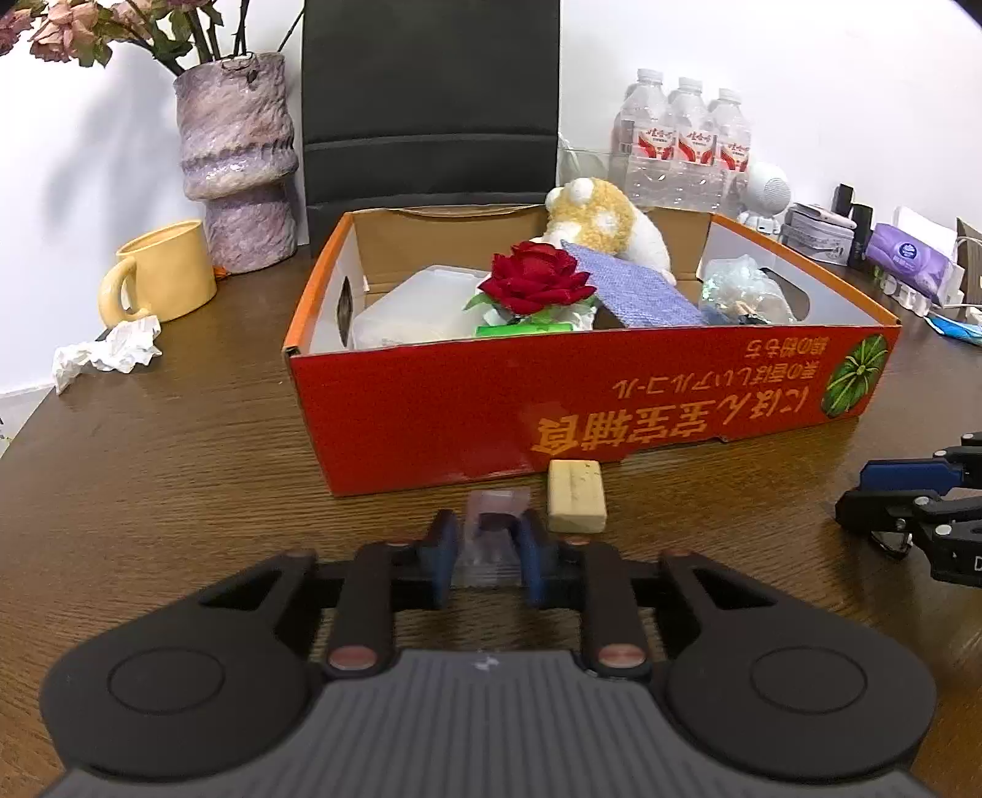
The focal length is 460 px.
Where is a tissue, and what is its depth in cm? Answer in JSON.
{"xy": [127, 344], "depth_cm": 28.6}
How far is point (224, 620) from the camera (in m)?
0.06
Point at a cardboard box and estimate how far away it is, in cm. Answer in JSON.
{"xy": [448, 411], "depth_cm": 16.7}
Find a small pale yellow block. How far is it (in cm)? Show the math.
Pixel: (577, 508)
Endpoints: (548, 496), (604, 496)
Size in pixels = 604 − 548 = 56 px
Real size ≈ 2.2 cm
Distance = focal length × real size / size in pixels = 460 × 2.2 / 56 = 18.1 cm
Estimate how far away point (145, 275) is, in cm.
31.6
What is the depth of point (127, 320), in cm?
30.5
